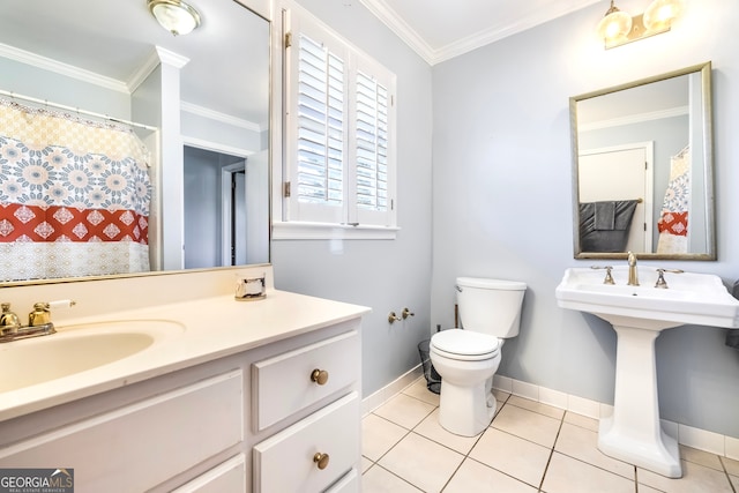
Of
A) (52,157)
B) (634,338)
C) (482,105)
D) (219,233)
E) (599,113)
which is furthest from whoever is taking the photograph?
(482,105)

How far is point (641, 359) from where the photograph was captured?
4.86ft

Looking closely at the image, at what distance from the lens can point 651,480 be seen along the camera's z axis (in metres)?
1.34

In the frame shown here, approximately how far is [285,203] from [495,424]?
1.65 meters

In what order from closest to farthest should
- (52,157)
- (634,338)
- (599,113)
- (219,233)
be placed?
(52,157) < (219,233) < (634,338) < (599,113)

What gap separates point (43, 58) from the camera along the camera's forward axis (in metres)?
0.86

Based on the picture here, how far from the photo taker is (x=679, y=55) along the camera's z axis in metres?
1.60

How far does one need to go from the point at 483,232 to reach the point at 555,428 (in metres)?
1.22

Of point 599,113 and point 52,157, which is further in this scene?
point 599,113

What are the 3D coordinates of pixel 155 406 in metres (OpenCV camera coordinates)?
(-0.38, 0.28, 0.55)

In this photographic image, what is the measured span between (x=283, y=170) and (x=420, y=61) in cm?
155

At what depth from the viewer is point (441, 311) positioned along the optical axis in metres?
2.38

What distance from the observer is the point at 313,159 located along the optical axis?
1511 millimetres

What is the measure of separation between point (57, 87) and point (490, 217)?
84.9 inches

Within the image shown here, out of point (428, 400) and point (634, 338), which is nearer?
point (634, 338)

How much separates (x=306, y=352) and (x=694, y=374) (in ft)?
6.55

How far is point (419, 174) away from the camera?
229 cm

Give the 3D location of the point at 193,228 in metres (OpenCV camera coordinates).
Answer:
(-0.64, -0.07, 1.13)

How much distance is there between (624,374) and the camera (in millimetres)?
1519

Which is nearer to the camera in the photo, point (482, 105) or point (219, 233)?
point (219, 233)

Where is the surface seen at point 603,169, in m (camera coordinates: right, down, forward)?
(1.34, -0.44, 1.79)

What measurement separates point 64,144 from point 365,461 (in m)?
1.66

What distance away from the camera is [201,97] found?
3.88 feet
